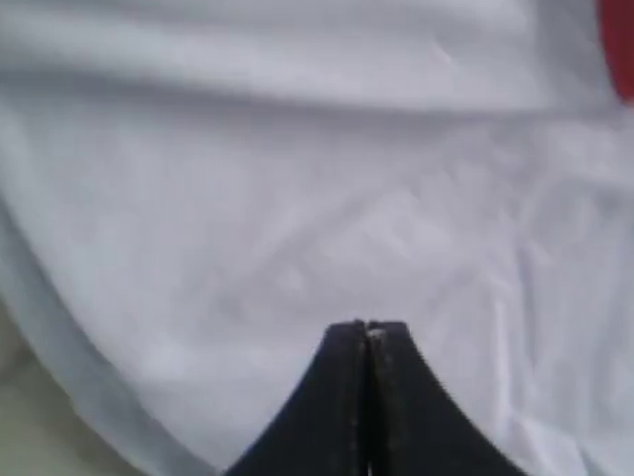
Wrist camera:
Out of the spot at pixel column 218, row 285 and the spot at pixel column 486, row 450, closest to the camera is the spot at pixel column 486, row 450.
The spot at pixel column 152, row 150 lies at roughly 6.8 in from the camera.
The spot at pixel column 341, row 439 is at a depth of 3.2 in.
As far as I can tell, the spot at pixel column 291, row 241 is 7.1 in from the camera.
In this image, the depth of the spot at pixel column 0, row 413 is roughly 6.7 in.
As the crow flies, the spot at pixel column 0, row 413 to the spot at pixel column 291, row 241 is 3.1 in.
distance from the spot at pixel column 152, row 150 to the spot at pixel column 352, row 231 is roughly 2.2 in
